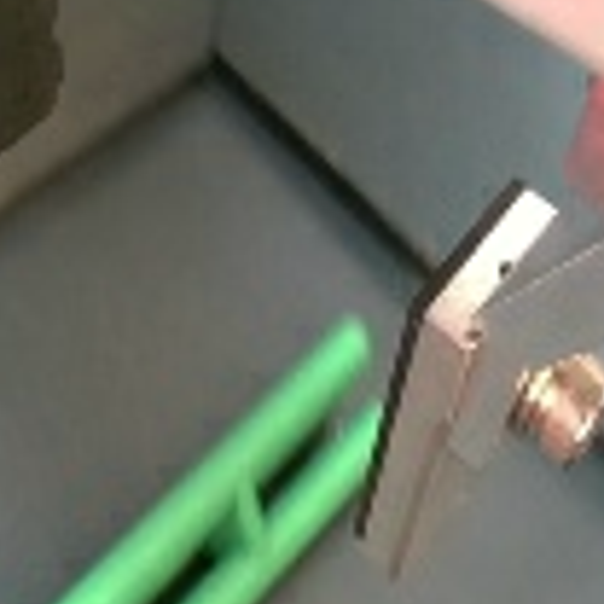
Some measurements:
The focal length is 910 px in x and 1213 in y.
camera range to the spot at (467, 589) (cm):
25.6
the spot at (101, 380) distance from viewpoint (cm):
26.6
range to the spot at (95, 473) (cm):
24.9
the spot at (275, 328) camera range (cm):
29.0
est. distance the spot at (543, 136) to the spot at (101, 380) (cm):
14.5
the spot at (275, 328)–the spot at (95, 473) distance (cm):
7.1
